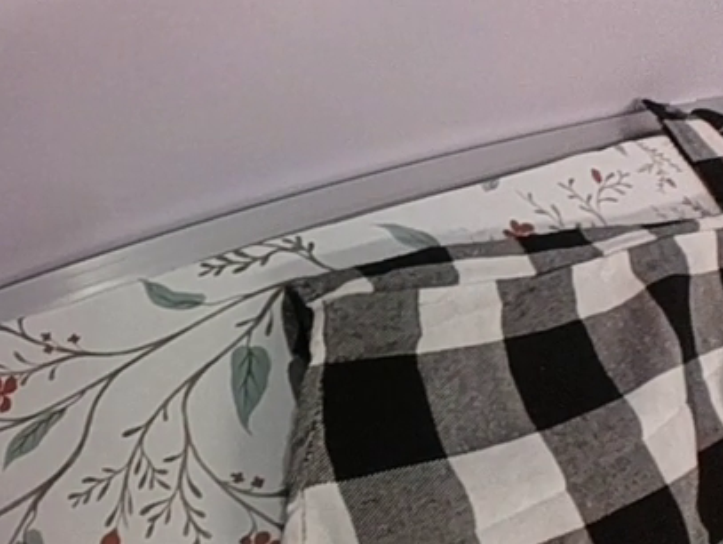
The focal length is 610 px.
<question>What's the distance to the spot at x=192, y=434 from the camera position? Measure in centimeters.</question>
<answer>approx. 19.6 centimeters</answer>
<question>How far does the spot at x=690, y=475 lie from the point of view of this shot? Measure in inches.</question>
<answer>approx. 8.1 inches</answer>
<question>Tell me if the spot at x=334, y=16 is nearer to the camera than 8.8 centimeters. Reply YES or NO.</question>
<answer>NO</answer>
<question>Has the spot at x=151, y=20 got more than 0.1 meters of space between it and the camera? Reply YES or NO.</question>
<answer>YES</answer>
